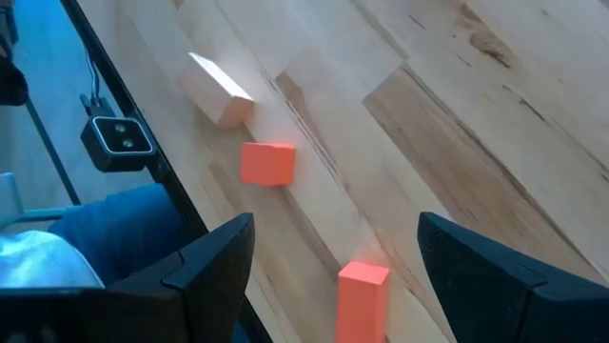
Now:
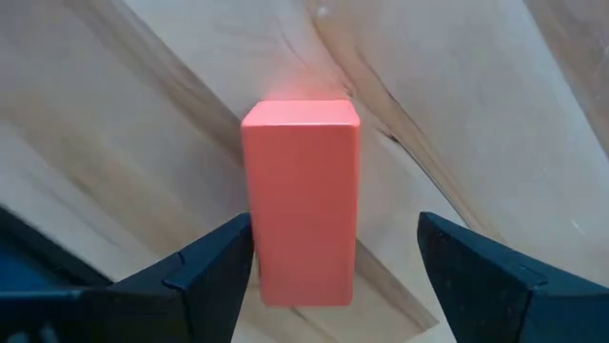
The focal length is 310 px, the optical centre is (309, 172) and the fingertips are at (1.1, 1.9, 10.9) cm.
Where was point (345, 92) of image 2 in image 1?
[387, 263]
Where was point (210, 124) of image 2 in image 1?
[329, 267]
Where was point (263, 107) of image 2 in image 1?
[350, 264]
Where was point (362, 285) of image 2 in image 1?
out of view
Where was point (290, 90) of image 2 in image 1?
[363, 258]
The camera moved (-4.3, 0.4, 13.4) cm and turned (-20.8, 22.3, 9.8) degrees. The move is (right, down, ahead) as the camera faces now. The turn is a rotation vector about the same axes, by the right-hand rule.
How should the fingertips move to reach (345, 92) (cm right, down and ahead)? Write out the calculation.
Match in image 1: (387, 263)
Lens distortion: small
With the camera's turn undone = (387, 263) rotated by (20.8, -22.3, -9.8) degrees = (267, 143)
Shift in x = 267 - 345 = -78 px
Pixels from centre = 267 - 309 = -42 px
Depth = (focal length · move right - pixels from centre · move ahead) / shift = (310 · (-4.3) - (-42) · 13.4) / (-78) = (-1333 - (-562.8)) / (-78) = -770.2 / (-78) = 9.9 cm
Right of the camera = (x - centre x) · depth / focal length = (345 - 309) · 9.9 / 310 = 1.1 cm
Down from the camera = (y - centre y) · depth / focal length = (92 - 172) · 9.9 / 310 = -2.6 cm
Offset = (right, down, depth) - fingertips = (1.1, -2.6, 9.9) - (1.1, 1.9, 10.9) = (0.0, -4.5, -1.0) cm
Between the fingers? no
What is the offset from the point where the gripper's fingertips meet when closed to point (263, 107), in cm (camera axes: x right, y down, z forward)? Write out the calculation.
Match in image 1: (350, 264)
Lens distortion: small
With the camera's turn undone = (350, 264) rotated by (20.8, -22.3, -9.8) degrees = (233, 151)
Shift in y = 151 - 107 = 44 px
Pixels from centre = 151 - 172 = -21 px
Depth = (focal length · move down - pixels from centre · move ahead) / shift = (310 · 0.4 - (-21) · 13.4) / 44 = (124 - (-281.4)) / 44 = 405.4 / 44 = 9.2 cm
Right of the camera = (x - centre x) · depth / focal length = (263 - 309) · 9.2 / 310 = -1.4 cm
Down from the camera = (y - centre y) · depth / focal length = (107 - 172) · 9.2 / 310 = -1.9 cm
Offset = (right, down, depth) - fingertips = (-1.4, -1.9, 9.2) - (1.1, 1.9, 10.9) = (-2.5, -3.8, -1.7) cm
Between the fingers? no
